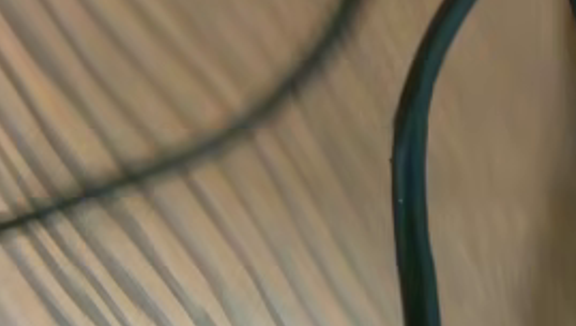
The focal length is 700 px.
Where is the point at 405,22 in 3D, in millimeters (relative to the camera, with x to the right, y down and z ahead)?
(33, -39, 195)

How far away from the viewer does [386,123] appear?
0.191 metres

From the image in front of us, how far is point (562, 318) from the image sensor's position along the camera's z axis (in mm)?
171

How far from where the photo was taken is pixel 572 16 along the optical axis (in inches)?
7.31

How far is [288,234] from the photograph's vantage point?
0.192 meters

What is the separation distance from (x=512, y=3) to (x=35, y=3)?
0.134m

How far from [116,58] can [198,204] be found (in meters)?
0.048

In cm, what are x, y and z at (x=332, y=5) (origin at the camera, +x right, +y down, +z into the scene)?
(1.4, -4.3, 20.1)

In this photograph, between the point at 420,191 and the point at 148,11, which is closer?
the point at 420,191

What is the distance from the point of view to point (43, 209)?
0.208m

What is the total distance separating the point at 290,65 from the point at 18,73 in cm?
7.7

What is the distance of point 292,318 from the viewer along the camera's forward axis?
18.7 centimetres

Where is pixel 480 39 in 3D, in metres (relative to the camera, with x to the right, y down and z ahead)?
(0.053, -0.034, 0.190)

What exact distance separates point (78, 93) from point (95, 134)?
0.013 meters

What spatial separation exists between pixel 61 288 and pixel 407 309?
9.5 cm

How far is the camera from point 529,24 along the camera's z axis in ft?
0.616

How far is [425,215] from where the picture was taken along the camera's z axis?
185mm

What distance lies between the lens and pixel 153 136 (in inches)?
8.07

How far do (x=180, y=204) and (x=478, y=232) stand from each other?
0.267 ft
